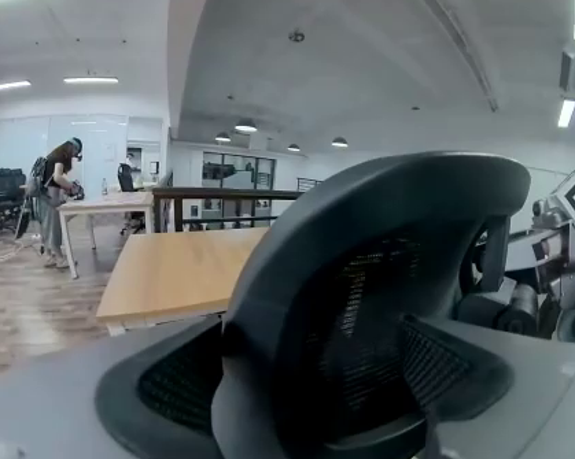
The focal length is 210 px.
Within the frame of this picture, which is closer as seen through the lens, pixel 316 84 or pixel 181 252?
pixel 181 252

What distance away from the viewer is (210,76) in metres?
3.929

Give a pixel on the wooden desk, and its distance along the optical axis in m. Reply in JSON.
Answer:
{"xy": [185, 270], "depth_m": 0.853}

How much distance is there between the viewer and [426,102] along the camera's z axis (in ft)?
12.432

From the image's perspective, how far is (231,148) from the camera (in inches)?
256.49

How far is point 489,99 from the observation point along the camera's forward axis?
263.0 cm

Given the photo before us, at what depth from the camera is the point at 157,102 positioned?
166.86 inches

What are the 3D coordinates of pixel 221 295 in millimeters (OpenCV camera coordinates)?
(-236, 234, 721)

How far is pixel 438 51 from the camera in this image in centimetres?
207.3

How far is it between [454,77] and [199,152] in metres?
7.286

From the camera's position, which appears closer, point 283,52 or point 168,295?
point 168,295

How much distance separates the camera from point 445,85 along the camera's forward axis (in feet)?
9.538

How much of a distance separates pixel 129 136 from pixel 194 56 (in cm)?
277.9

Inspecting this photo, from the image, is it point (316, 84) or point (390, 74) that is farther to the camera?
point (316, 84)

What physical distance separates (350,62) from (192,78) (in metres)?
3.537

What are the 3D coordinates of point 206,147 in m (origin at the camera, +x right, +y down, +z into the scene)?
(-2.710, -2.669, 6.431)

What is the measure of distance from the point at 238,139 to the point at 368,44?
4.999m

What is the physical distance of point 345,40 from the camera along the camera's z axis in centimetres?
247.6
